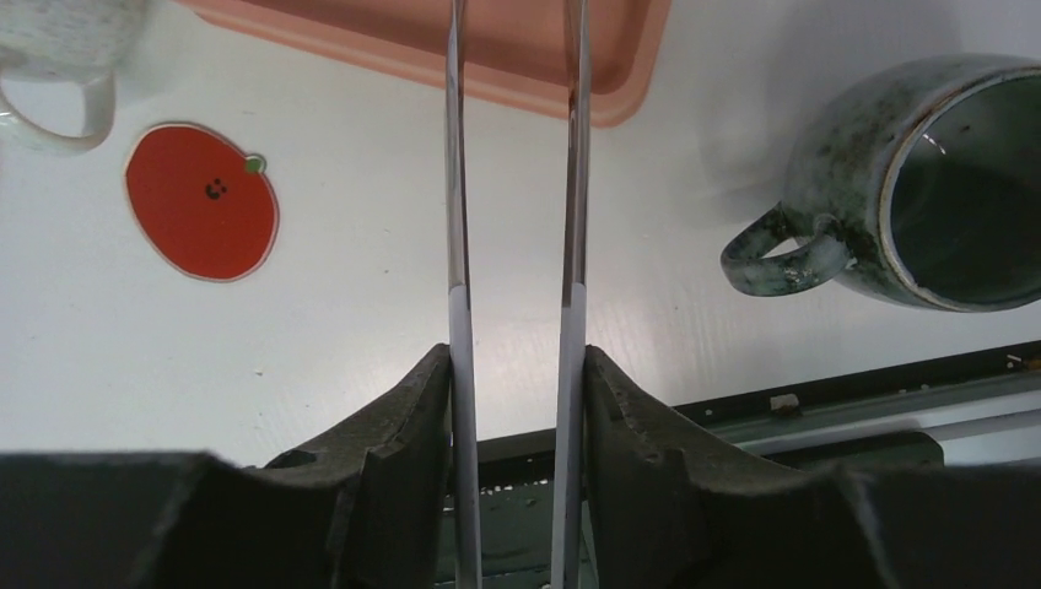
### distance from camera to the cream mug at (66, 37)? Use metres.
0.218 m

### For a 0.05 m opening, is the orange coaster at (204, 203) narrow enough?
no

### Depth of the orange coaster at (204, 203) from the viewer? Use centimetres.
28.6 cm

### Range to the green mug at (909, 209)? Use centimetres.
24.8 cm

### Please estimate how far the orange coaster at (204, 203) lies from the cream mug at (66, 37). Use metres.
0.090 m

